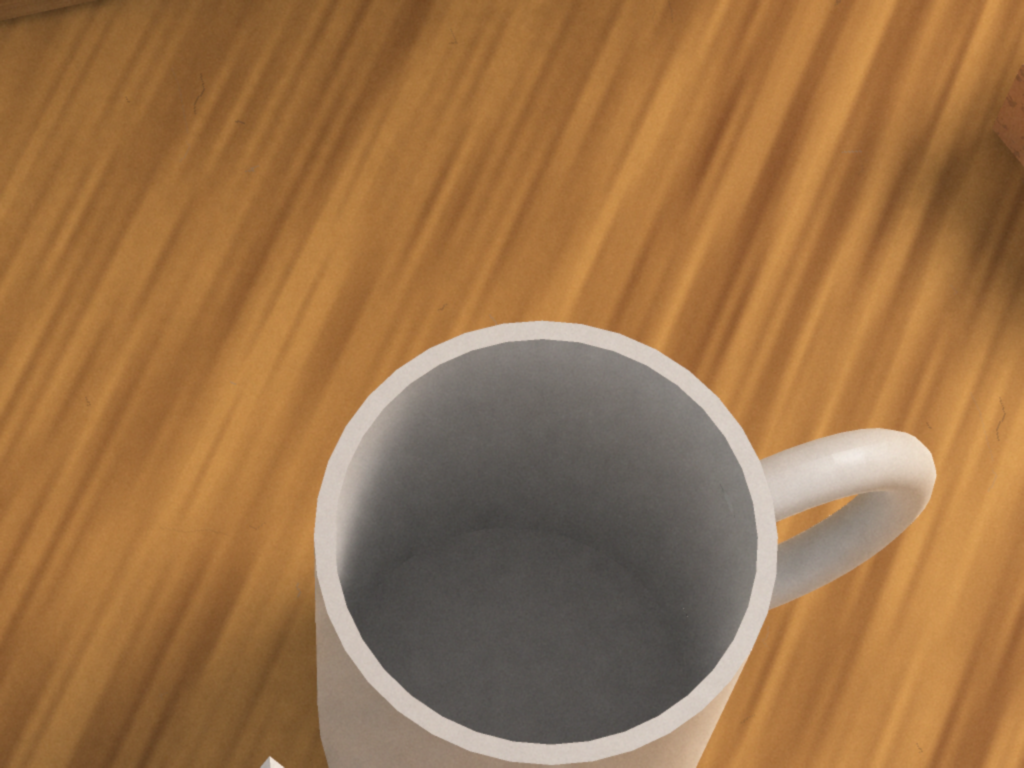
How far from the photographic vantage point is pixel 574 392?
0.49 meters

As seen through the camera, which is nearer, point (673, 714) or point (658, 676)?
point (673, 714)

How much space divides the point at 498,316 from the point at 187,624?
0.08 m

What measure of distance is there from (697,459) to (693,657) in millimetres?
66

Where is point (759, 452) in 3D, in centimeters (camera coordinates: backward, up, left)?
(-56.7, -1.3, -4.6)

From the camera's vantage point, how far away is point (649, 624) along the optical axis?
55.1cm

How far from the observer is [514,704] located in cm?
54.4

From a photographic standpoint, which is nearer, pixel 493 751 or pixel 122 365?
pixel 493 751

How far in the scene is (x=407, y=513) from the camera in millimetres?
526

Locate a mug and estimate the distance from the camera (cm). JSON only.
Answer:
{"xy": [567, 553], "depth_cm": 55.4}

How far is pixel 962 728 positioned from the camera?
1.809 ft

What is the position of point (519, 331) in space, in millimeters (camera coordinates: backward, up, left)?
(-468, 8, -1)

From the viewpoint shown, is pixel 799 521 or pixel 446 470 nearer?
pixel 446 470

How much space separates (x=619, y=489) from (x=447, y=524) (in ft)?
0.13

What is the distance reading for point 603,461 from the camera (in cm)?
51.3

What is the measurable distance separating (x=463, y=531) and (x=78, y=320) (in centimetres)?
8.3

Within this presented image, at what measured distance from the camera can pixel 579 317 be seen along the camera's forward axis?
57.5 cm

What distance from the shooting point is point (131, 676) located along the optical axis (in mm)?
546
